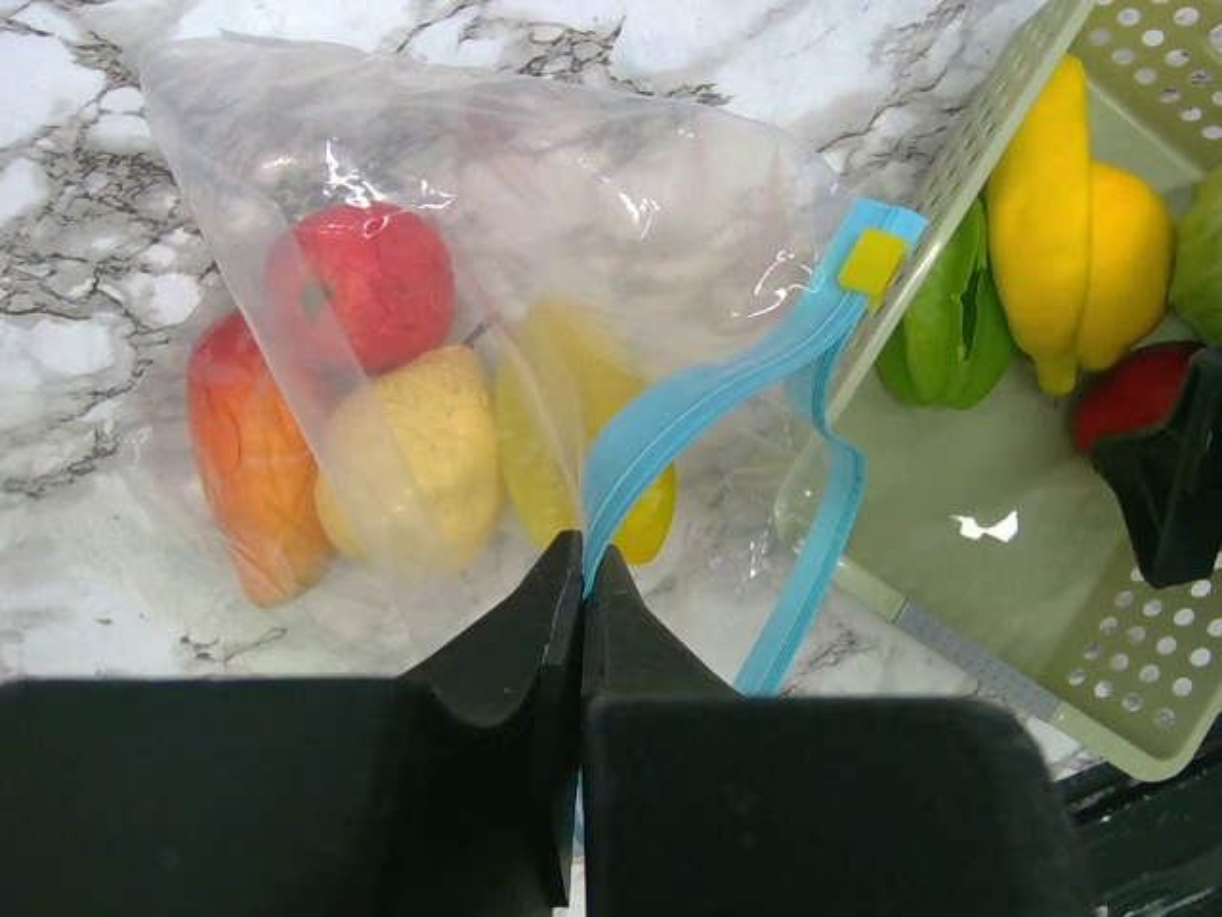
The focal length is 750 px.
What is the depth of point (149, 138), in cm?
30.6
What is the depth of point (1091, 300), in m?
0.313
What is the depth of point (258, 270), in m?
0.295
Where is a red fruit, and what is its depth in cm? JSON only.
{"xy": [375, 262], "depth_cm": 28.4}
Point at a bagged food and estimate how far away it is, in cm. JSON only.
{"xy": [524, 310], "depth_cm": 32.6}
